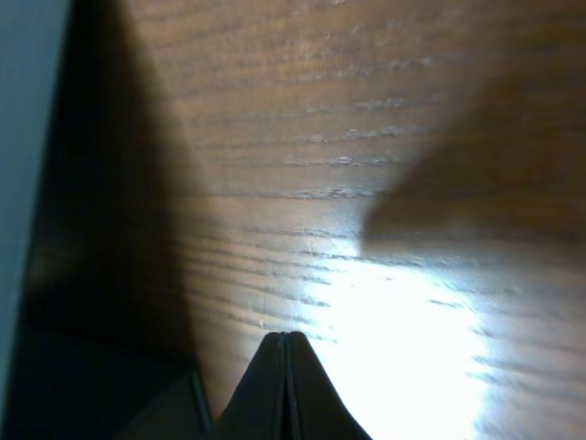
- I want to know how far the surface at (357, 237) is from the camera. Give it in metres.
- ~0.111 metres
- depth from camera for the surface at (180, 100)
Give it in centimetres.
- ~12.6 centimetres
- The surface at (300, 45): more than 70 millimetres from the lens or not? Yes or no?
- Yes
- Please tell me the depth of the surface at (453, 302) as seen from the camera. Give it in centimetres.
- ~10.4 centimetres
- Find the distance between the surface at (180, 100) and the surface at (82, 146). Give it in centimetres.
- ~5.8 centimetres
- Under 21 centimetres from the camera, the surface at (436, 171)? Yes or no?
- Yes
